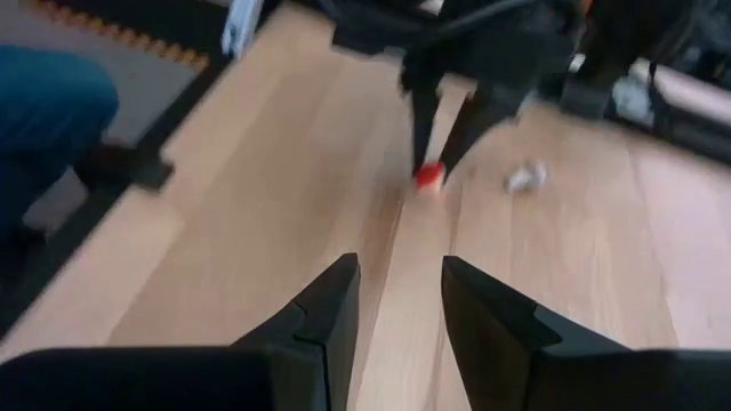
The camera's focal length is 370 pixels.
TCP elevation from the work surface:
5.2 in.
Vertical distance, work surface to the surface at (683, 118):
0.8 in.
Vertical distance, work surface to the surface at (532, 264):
0.0 in.
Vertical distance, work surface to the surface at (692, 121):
0.8 in.
